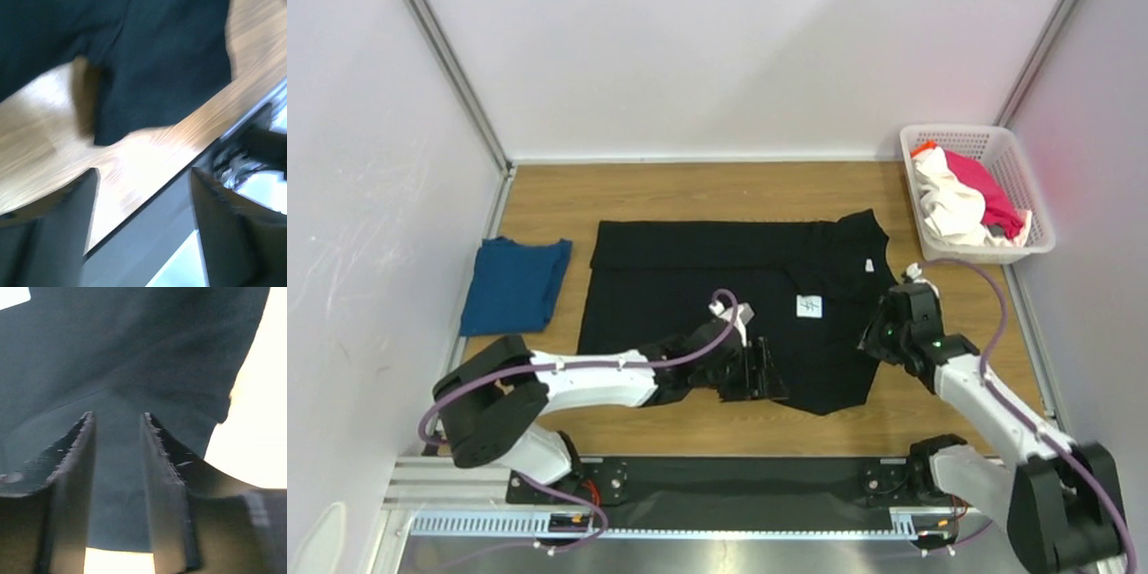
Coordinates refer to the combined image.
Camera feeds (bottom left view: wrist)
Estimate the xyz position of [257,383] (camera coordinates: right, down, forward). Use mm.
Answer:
(70, -30, 180)

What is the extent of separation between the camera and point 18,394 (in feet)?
0.75

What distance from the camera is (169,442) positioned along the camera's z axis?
0.10m

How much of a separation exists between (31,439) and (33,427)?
0.01 metres

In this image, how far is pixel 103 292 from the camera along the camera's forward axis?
0.18 metres

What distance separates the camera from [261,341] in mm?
171

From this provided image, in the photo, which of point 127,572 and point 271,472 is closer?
point 271,472

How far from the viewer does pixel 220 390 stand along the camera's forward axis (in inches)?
7.29

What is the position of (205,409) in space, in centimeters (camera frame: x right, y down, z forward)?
(4.1, -1.5, 19.3)

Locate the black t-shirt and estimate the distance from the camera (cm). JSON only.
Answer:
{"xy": [99, 327], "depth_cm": 19.0}

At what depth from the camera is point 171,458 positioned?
0.09 metres

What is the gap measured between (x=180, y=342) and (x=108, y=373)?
0.06 m

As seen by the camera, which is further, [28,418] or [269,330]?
[28,418]

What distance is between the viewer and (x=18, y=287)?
0.644 feet

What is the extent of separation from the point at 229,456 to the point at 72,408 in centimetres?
12.1

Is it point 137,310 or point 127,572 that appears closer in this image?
point 137,310

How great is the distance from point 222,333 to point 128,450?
0.339ft

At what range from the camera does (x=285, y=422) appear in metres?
0.18
